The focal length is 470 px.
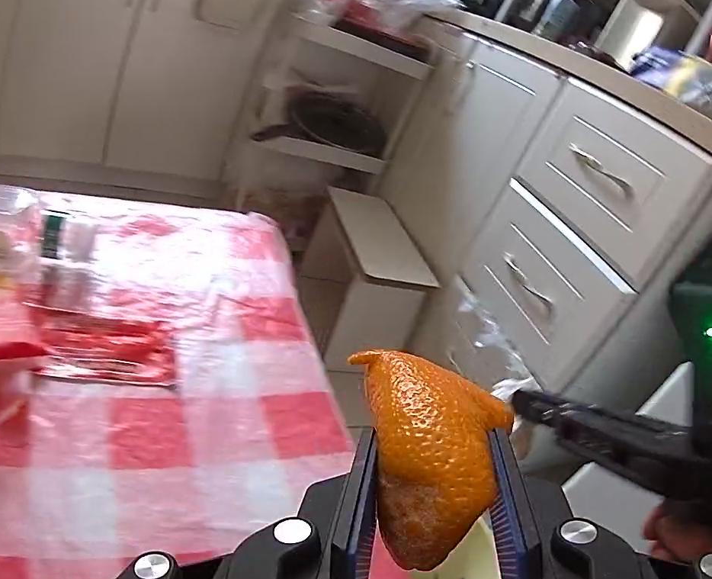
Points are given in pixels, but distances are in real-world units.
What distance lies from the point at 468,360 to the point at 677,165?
507mm

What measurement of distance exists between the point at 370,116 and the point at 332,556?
1.269m

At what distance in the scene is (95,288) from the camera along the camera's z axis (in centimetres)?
35.1

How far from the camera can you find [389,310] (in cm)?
95.3

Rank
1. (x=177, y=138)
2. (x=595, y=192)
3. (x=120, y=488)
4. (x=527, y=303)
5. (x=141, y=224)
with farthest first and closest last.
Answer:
1. (x=177, y=138)
2. (x=527, y=303)
3. (x=595, y=192)
4. (x=141, y=224)
5. (x=120, y=488)

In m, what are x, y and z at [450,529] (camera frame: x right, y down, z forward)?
(0.019, 0.052, 0.092)

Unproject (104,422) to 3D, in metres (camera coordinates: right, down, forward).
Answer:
(-0.165, 0.080, 0.262)

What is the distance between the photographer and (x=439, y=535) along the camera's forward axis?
92mm

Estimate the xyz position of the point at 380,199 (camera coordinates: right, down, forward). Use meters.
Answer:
(0.061, -0.232, 1.200)

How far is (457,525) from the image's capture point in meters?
0.091

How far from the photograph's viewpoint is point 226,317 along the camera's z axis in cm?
38.5

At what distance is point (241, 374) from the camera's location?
34.1 cm

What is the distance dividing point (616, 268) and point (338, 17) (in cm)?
84.7

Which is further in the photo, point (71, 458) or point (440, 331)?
point (440, 331)

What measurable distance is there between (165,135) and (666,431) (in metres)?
1.323

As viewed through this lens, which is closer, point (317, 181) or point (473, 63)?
point (473, 63)

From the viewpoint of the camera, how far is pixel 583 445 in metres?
0.187

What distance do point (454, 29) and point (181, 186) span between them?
34.16 inches

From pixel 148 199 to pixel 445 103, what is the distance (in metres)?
0.862

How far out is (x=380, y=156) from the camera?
1208 millimetres

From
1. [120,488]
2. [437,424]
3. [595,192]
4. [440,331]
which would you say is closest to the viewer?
[437,424]

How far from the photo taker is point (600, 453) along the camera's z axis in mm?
180
